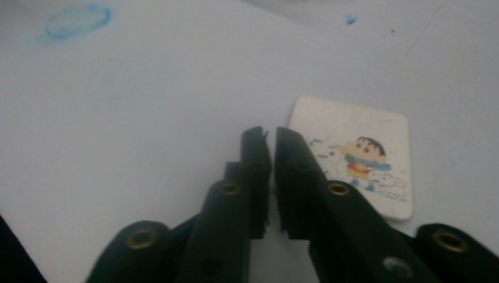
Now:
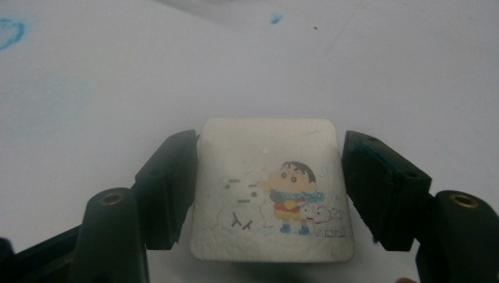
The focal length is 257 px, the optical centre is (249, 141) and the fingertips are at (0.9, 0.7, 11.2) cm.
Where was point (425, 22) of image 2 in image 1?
out of view
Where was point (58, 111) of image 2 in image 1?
[142, 87]
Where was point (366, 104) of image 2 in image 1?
[447, 104]
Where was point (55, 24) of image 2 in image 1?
[138, 11]
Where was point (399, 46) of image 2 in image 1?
[482, 52]
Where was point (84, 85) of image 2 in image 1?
[166, 66]
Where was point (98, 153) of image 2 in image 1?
[179, 128]
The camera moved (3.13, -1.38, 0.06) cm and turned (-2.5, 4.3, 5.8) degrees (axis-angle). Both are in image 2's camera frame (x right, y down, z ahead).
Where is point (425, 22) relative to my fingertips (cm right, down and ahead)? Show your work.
Same point in image 1: out of view, so can't triangulate
Depth by eye ≈ 18.2 cm
Right of the camera ≈ 12.7 cm
Down from the camera ≈ -8.5 cm
Offset = (right, down, depth) - fingertips = (12.7, -8.5, 18.2) - (0.9, 0.7, 11.2) = (11.8, -9.2, 7.0) cm
Is that point where the fingertips would close? no
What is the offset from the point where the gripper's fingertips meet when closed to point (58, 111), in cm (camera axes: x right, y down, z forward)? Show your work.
Same point in image 1: (142, 87)
Lens distortion: small
Corrected for the turn = (142, 87) rotated by (2.5, -4.3, -5.8) degrees = (112, 86)
Disparity in x = 112 - 58 = 54 px
Pixels from centre = 112 - 249 = -137 px
Depth = (focal length * move right - pixels from centre * move ahead) / disparity = (257 * 3.13 - (-137) * 0.06) / 54 = (804.41 - (-8.22)) / 54 = 812.63 / 54 = 15.0 cm
Right of the camera ≈ -11.3 cm
Down from the camera ≈ -1.8 cm
Offset = (right, down, depth) - fingertips = (-11.3, -1.8, 15.0) - (0.9, 0.7, 11.2) = (-12.2, -2.5, 3.8) cm
Is that point where the fingertips would close? no
